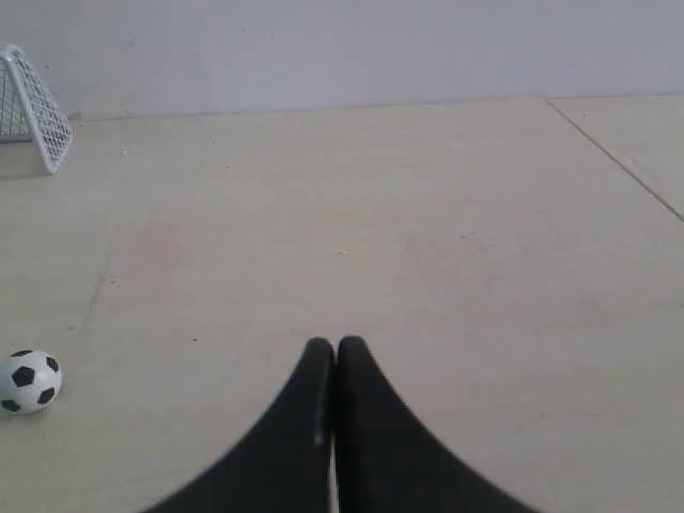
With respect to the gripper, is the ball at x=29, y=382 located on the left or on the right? left
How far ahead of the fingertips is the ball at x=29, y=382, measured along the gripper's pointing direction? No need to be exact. 15 cm
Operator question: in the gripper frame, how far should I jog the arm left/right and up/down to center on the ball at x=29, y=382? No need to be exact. left by 17 cm and down by 11 cm
